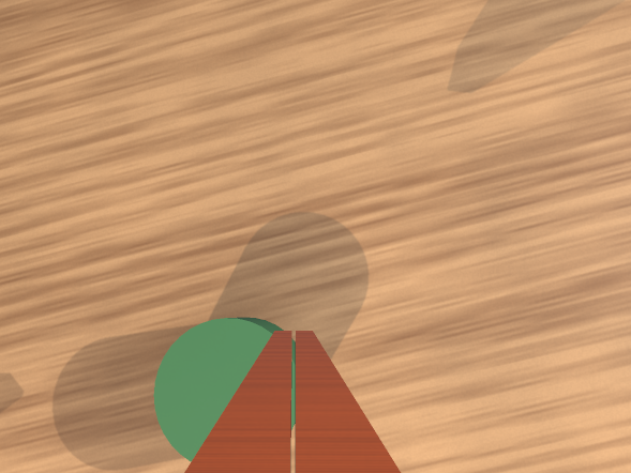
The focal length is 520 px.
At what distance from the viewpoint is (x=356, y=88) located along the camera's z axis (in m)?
0.198

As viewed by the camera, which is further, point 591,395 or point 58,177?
point 58,177

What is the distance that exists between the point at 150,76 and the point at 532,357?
0.178m

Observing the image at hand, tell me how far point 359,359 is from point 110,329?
0.303 feet

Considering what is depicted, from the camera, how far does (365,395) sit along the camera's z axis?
7.14 inches

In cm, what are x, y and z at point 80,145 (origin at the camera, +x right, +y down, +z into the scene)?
(-9.2, -3.6, 20.2)

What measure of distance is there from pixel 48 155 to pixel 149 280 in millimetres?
66

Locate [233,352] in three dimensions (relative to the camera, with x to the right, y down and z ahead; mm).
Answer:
(-25, 35, 156)

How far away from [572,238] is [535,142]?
3.7 centimetres

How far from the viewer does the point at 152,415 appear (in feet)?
0.606

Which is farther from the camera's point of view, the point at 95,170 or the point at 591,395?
the point at 95,170

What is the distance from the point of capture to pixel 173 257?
19.3cm

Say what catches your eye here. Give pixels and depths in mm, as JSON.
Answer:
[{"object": "cylinder", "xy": [208, 377], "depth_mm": 156}]

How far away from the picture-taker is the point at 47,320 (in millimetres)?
192

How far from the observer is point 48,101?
0.205 meters

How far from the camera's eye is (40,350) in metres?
0.191

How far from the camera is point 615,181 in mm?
187
